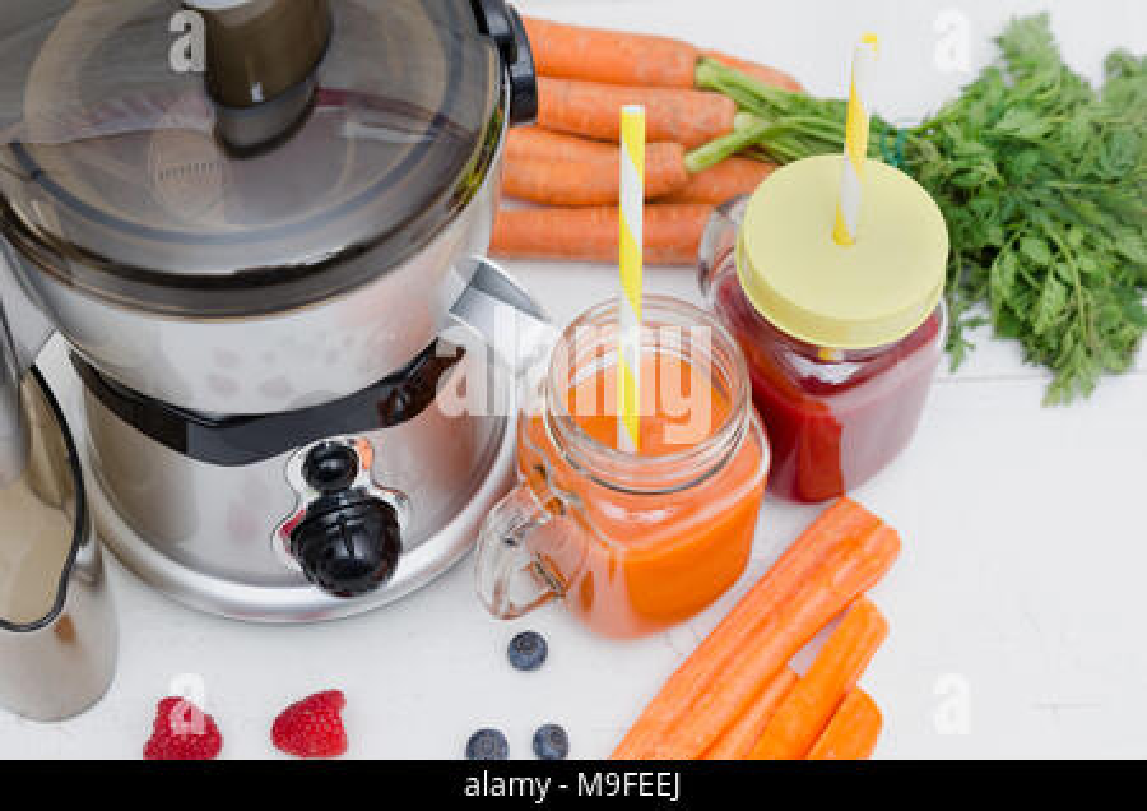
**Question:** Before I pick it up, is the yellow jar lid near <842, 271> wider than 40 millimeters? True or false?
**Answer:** True

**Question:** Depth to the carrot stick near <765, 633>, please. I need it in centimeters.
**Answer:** Roughly 81.1 centimeters.

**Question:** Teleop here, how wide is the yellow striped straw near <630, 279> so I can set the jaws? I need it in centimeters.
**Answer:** That'd be about 0.6 centimeters.

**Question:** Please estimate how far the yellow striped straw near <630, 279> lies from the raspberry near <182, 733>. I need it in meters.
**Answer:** Best guess: 0.232 meters.

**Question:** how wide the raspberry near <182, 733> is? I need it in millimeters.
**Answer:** 24 millimeters, roughly.

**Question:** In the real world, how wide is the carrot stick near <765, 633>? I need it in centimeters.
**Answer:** Approximately 2.7 centimeters.

